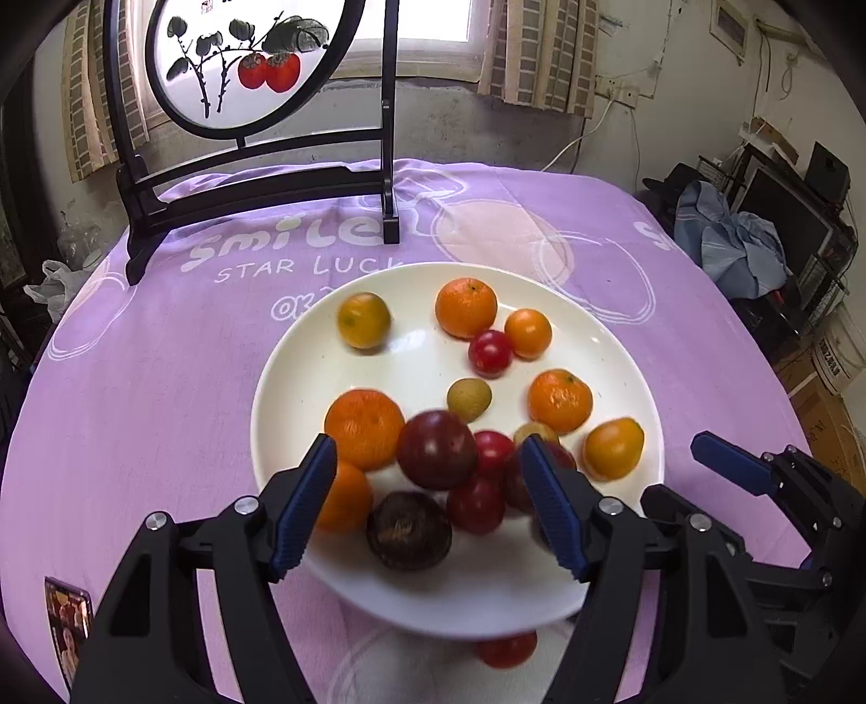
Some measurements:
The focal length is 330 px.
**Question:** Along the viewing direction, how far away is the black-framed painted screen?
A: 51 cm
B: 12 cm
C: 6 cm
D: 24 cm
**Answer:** D: 24 cm

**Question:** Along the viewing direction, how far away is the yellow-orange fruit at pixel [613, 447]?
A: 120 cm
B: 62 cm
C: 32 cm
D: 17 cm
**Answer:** D: 17 cm

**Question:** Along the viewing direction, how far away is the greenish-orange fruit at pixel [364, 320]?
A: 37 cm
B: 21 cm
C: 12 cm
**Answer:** B: 21 cm

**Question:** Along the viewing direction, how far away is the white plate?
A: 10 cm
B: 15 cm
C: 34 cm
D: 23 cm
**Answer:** D: 23 cm

